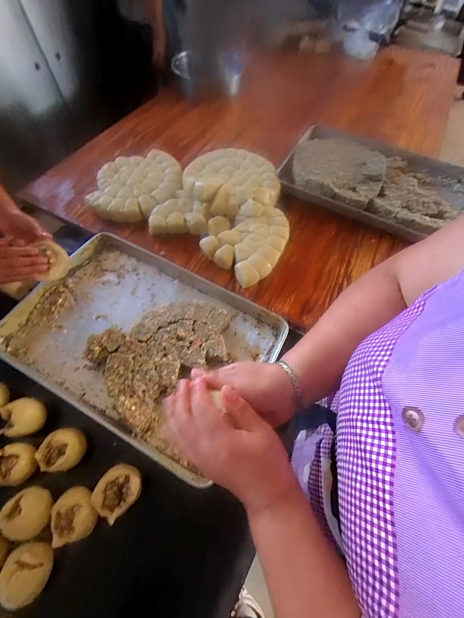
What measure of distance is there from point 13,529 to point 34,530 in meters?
0.03

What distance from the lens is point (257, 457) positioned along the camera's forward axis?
257mm

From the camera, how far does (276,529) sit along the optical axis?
24.0 cm

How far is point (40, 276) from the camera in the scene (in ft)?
1.96

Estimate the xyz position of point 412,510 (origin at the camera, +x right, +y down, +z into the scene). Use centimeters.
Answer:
(11.6, 12.9, 17.0)

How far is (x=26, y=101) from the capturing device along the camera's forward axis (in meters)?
1.89

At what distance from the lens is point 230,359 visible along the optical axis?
648 millimetres

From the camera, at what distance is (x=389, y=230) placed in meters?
0.81

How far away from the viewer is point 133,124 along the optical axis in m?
1.07

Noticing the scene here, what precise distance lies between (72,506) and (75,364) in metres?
0.29

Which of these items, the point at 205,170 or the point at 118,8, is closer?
the point at 205,170

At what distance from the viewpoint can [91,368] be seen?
24.96 inches

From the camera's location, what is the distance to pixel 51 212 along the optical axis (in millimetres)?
826

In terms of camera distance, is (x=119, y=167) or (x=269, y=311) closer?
(x=269, y=311)

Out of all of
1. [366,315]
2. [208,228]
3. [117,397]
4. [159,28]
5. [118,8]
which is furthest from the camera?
[159,28]

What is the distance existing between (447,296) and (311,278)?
0.54 meters

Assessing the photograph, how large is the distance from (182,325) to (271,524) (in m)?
0.45

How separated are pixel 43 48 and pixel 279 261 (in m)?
2.06

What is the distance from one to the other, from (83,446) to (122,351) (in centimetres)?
19.8

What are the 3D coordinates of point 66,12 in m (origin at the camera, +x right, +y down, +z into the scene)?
(-0.890, -1.597, 1.431)

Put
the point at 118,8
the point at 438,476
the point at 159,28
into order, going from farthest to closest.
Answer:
the point at 159,28 > the point at 118,8 > the point at 438,476

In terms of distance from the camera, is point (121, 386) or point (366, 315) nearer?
point (366, 315)

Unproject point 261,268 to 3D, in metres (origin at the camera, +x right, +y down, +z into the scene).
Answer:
(0.078, -0.109, 0.716)
